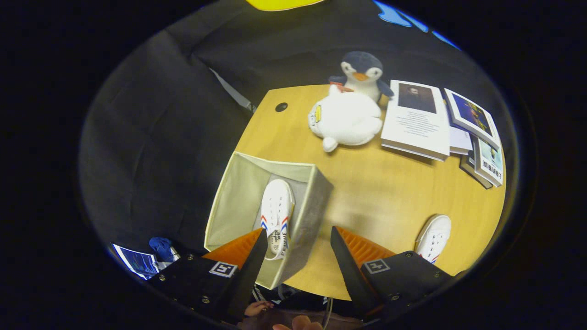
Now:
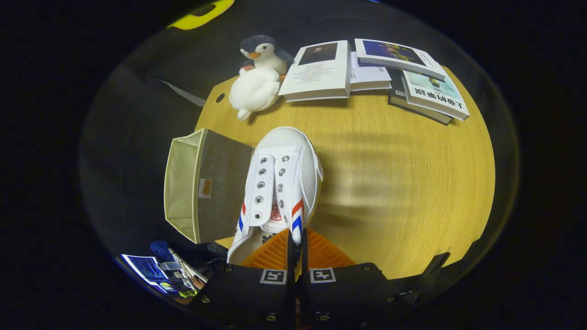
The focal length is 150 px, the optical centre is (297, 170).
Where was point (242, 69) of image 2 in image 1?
[333, 87]
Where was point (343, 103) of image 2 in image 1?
[429, 159]
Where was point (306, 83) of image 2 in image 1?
[413, 135]
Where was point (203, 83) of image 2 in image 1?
[257, 83]
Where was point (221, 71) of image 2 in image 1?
[285, 75]
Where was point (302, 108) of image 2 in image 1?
[392, 155]
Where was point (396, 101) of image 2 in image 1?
[466, 167]
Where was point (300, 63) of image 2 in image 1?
[399, 103]
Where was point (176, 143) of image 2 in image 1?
[237, 158]
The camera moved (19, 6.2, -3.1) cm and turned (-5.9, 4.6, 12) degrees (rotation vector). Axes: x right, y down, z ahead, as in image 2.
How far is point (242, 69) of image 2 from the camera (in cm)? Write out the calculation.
Match in image 1: (333, 87)
Lens distortion: too large to triangulate
Depth ~ 35.2 cm
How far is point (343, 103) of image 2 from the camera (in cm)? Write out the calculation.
Match in image 1: (429, 159)
Lens distortion: too large to triangulate
Depth ~ 33.3 cm
